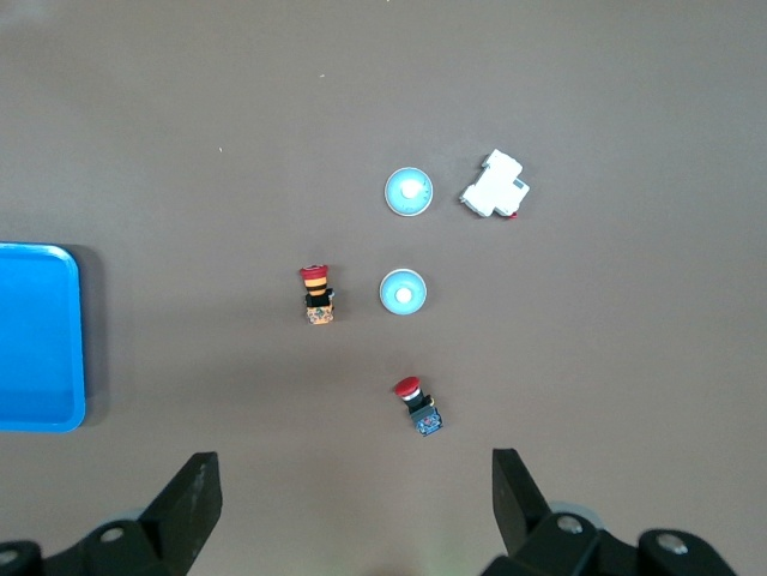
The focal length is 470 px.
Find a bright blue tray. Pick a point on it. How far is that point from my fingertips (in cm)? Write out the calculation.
Where the fingertips would meet: at (355, 458), depth ~ 16.4 cm
Bright blue tray: at (41, 329), depth ~ 65.2 cm
Forward = object depth - fingertip depth = 65.2 - 16.4 = 48.8 cm
Right of the fingertips ~ -47.9 cm
Down from the fingertips ~ -0.4 cm
Straight-line distance = sqrt(forward**2 + right**2 + down**2) = sqrt(48.8**2 + (-47.9)**2 + (-0.4)**2) = 68.4 cm
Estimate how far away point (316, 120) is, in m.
0.616
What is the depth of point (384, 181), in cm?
62.8
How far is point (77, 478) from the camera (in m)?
0.689
